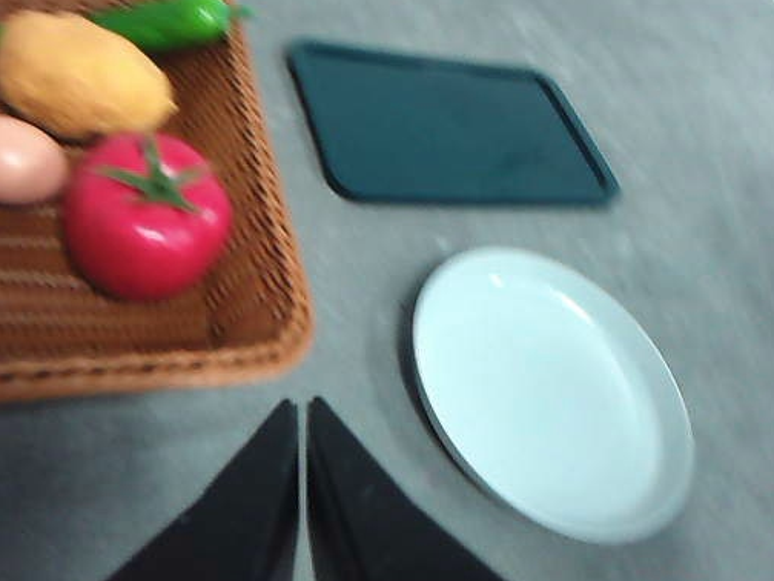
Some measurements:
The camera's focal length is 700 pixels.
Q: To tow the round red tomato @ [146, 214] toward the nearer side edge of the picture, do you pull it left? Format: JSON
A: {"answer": "yes"}
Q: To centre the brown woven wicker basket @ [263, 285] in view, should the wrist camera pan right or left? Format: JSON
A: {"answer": "left"}
